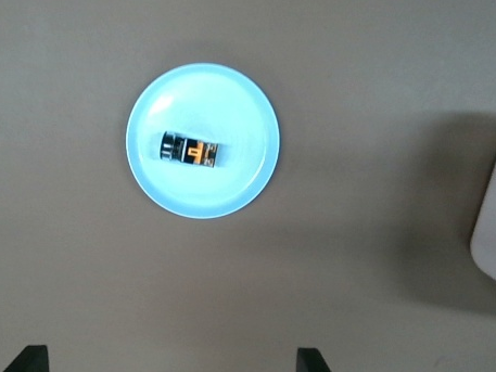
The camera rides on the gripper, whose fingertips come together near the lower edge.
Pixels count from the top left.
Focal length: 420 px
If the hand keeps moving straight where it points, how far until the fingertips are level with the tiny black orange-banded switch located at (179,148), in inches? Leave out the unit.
13.5
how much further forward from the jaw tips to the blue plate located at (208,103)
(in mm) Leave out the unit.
363
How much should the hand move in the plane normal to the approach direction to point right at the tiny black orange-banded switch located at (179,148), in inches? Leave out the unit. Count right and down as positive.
-0.5, -4.2
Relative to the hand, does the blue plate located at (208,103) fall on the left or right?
right
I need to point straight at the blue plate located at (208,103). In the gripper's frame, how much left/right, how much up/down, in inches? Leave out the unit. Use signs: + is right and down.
0.9, -6.4
